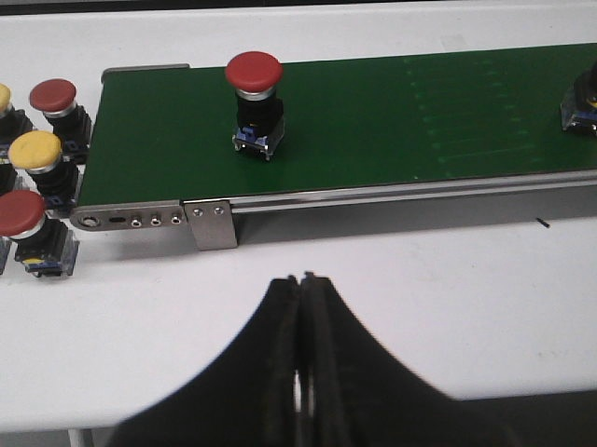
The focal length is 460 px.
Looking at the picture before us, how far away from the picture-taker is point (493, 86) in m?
0.412

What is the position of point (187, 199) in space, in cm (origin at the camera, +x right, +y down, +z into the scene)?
(-8.3, -0.2, 33.8)

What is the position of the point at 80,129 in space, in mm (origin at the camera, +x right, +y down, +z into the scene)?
(-201, -67, 423)

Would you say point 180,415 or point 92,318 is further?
point 92,318

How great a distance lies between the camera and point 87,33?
0.569 metres

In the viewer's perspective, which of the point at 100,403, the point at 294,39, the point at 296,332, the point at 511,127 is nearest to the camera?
the point at 296,332

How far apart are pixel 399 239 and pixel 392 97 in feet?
0.412

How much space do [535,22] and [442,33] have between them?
4.95 inches

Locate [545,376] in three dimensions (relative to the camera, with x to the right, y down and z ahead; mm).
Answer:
(179, 127, 336)

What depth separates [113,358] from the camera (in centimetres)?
34.0

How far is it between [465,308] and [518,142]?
14.1cm

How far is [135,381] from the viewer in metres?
0.331

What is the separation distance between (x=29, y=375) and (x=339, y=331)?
333mm

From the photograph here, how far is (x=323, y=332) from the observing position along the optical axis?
0.290 ft

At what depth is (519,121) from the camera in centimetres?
38.6

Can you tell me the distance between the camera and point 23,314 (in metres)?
0.359

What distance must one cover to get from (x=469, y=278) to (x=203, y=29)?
0.431 meters

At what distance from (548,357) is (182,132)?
1.090 ft

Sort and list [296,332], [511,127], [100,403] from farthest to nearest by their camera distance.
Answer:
[511,127]
[100,403]
[296,332]

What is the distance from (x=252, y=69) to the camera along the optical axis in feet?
1.034

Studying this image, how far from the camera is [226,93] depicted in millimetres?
405

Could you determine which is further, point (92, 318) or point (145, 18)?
point (145, 18)

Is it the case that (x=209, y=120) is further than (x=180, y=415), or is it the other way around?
(x=209, y=120)
